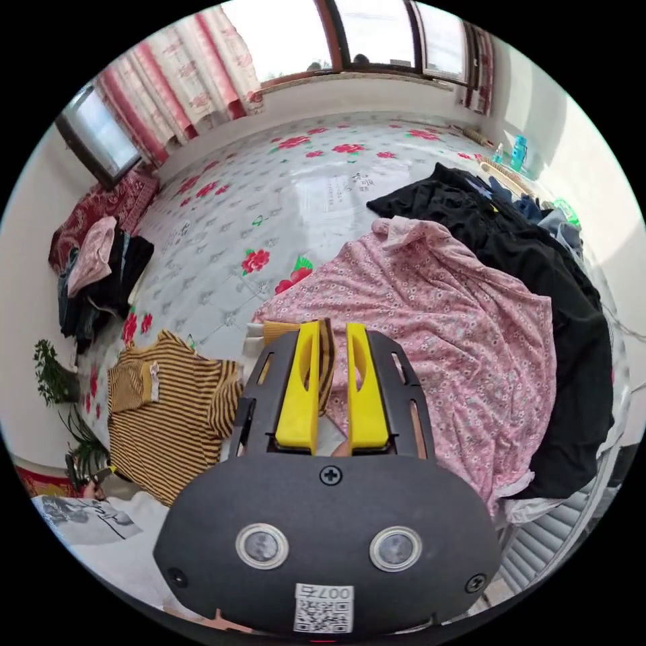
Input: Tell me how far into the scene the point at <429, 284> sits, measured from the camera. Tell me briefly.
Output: Around 38.0 centimetres.
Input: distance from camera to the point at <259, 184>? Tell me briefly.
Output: Estimated at 74.5 centimetres.
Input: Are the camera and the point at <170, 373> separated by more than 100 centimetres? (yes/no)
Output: No
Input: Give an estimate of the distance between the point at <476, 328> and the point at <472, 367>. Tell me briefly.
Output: They're about 7.5 centimetres apart.
